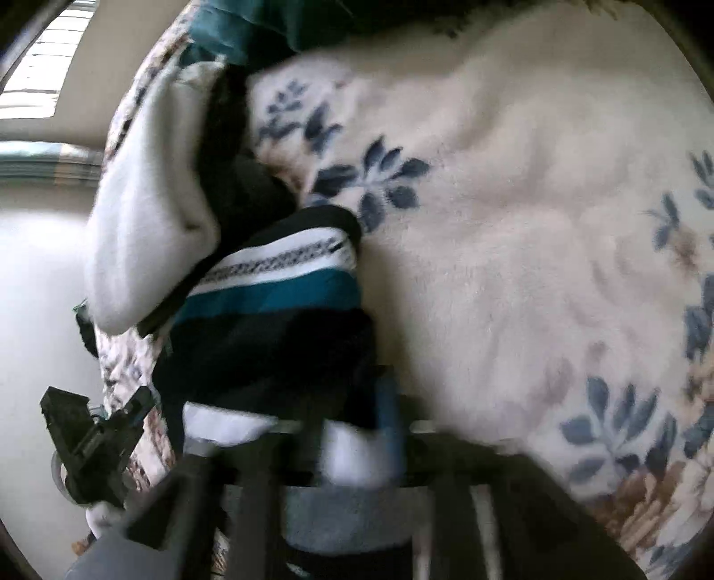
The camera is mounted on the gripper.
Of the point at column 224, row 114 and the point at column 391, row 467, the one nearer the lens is the point at column 391, row 467.
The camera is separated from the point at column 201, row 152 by 16.5cm.
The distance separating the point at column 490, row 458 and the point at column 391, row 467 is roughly 2.9cm.
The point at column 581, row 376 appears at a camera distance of 9.7cm.
